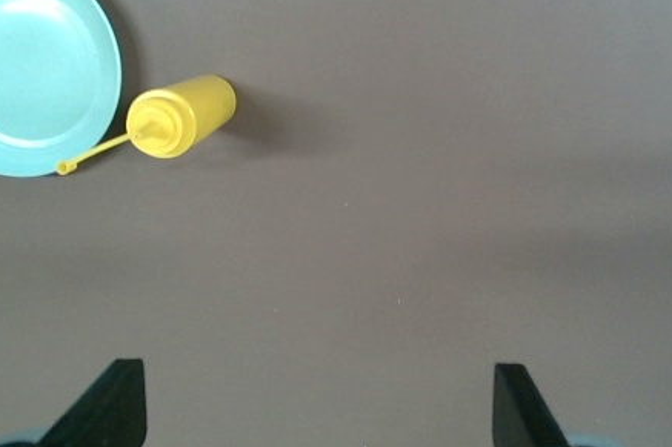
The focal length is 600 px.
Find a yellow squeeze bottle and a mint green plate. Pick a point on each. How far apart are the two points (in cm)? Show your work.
Yellow squeeze bottle: at (169, 119), depth ≈ 39.1 cm
Mint green plate: at (6, 48), depth ≈ 52.9 cm
Offset across the image ≈ 20.6 cm
Depth offset = 52.9 − 39.1 = 13.8 cm
Total distance = √(offset across the image² + depth offset²) = √(20.6² + 13.8²) = 24.8 cm
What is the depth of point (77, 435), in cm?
11.5
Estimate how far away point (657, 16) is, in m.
0.516
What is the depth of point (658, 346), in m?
0.585
